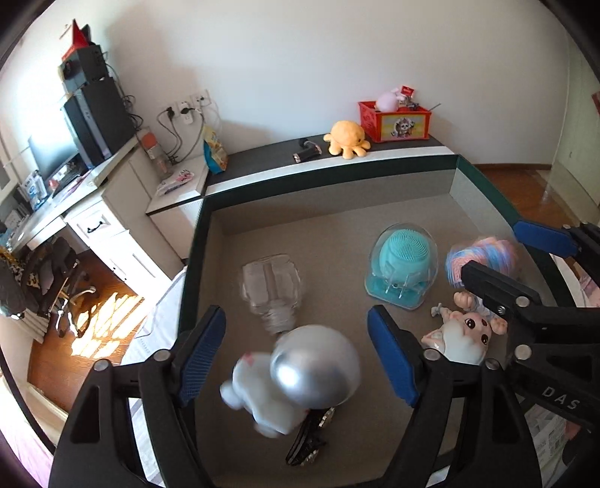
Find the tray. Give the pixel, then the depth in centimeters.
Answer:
(375, 176), 21.2 centimeters

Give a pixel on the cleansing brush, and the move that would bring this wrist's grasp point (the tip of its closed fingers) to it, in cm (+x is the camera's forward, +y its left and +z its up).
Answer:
(402, 263), offset (2.3, -7.8, 2.3)

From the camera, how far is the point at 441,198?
22.8 cm

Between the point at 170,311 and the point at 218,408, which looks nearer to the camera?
the point at 218,408

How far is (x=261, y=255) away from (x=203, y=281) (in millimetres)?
64

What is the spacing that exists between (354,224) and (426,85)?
1.344 metres

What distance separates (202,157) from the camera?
1068mm

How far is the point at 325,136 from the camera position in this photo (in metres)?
0.969

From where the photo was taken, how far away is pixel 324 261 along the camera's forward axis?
0.200 metres

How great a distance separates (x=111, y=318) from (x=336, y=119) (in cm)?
175.0

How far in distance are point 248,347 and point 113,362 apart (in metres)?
1.310

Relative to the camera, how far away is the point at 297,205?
224 mm

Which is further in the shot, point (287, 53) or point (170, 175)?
point (170, 175)

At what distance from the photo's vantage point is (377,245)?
6.58 inches

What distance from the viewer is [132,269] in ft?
2.981

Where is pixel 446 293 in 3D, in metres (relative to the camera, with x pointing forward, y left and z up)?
(0.157, -0.125, -0.038)

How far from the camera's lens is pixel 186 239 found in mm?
1037

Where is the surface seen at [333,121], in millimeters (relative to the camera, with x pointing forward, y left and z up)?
(1083, -208, 665)

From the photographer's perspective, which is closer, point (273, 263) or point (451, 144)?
point (273, 263)
